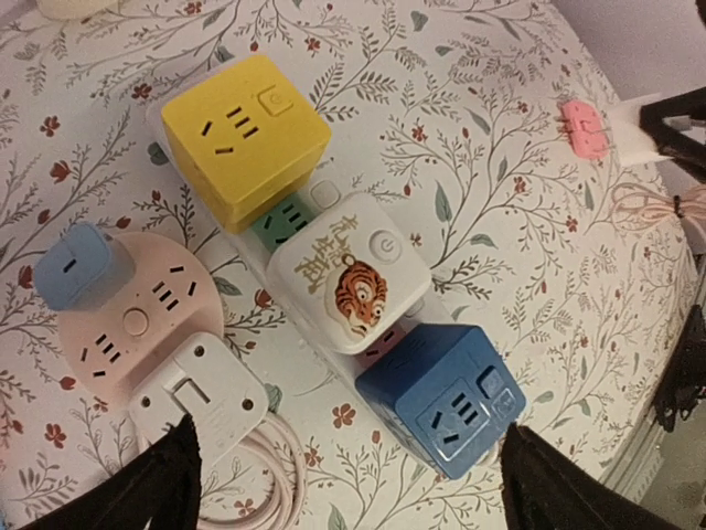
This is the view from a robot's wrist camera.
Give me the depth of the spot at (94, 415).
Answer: Roughly 18.7 centimetres from the viewpoint.
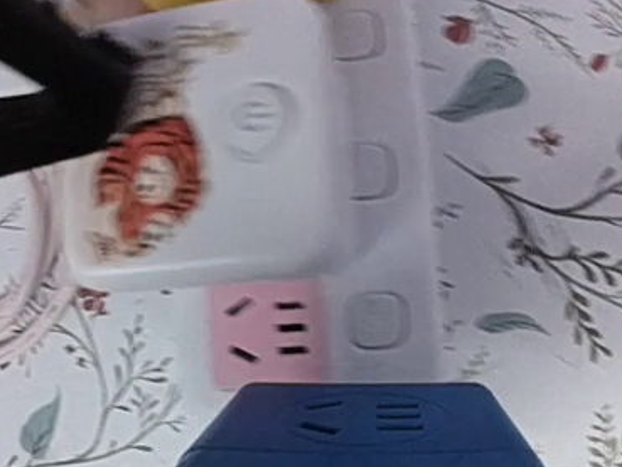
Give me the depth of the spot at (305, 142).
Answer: Roughly 10.2 centimetres from the viewpoint.
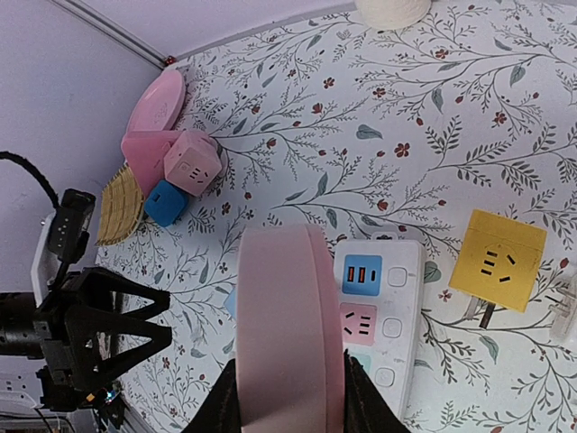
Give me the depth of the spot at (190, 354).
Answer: Roughly 37.5 centimetres from the viewpoint.
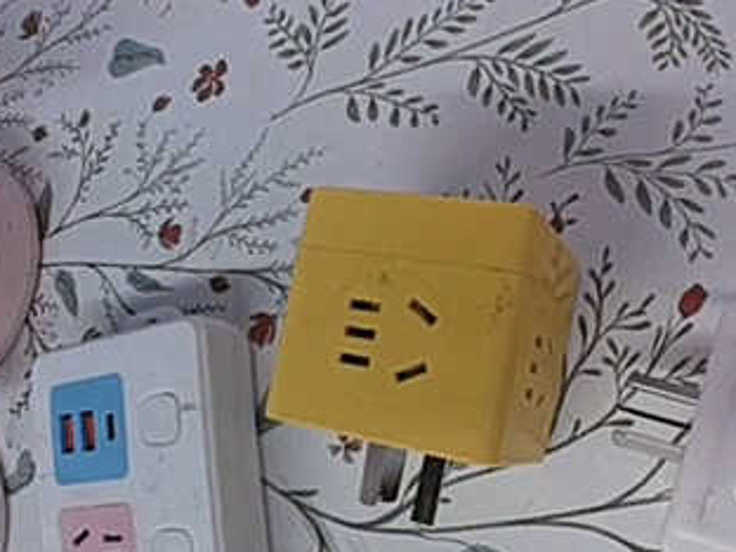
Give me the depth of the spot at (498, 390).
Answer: Roughly 16.9 centimetres from the viewpoint.
